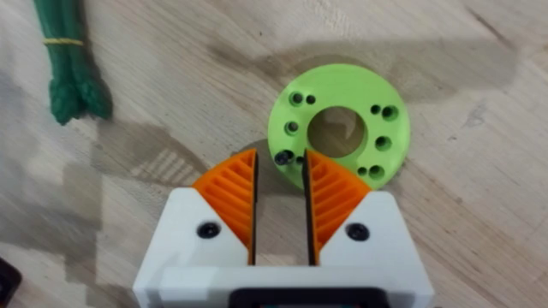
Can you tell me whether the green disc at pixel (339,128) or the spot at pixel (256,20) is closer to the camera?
The spot at pixel (256,20).
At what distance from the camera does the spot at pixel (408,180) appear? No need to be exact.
178 mm.
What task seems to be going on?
The gripper seems to be placing a small dark screw or peg into a hole in the ring, or taking it out.
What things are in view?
Green ring with holes, green banded item, dark object at the edge, gripper, wooden surface
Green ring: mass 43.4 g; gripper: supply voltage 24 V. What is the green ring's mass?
43.4 g
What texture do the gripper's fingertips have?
The orange fingertips have a row of parallel ridges.
